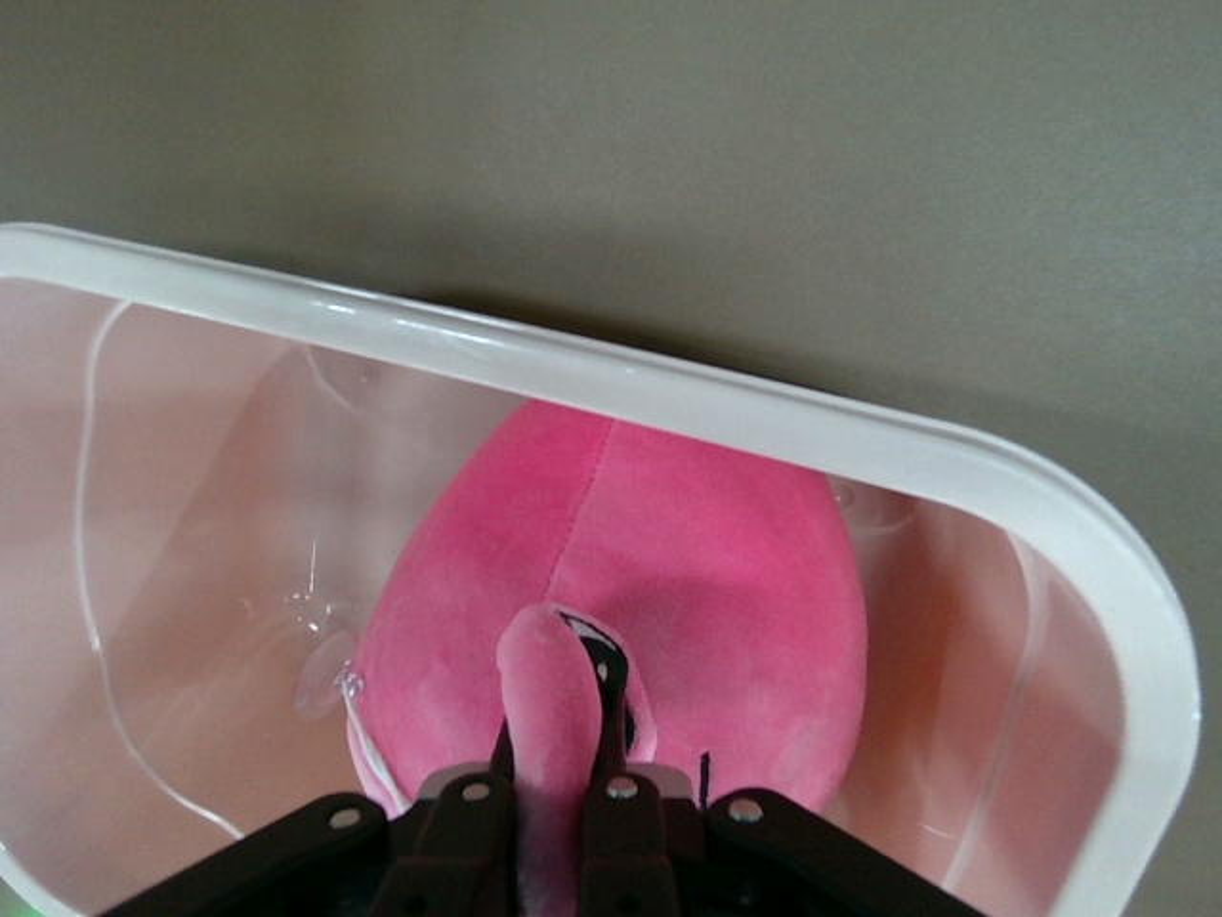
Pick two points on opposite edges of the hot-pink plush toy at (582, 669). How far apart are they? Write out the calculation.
Physical size ~ 13.5 cm
Edge pixels: (372, 616), (853, 738)
Size in pixels = sqrt((853 - 372)**2 + (738 - 616)**2) = 496 px
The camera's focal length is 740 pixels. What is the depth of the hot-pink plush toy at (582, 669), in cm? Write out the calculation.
Depth = focal length * physical size / size in pixels = 740 * 13.5 / 496 = 20.1 cm
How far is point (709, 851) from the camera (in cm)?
10.8
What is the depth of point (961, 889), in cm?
19.2
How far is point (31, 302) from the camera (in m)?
0.20
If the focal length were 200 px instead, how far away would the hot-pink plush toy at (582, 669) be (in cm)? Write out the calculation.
Depth = focal length * physical size / size in pixels = 200 * 13.5 / 496 = 5.4 cm
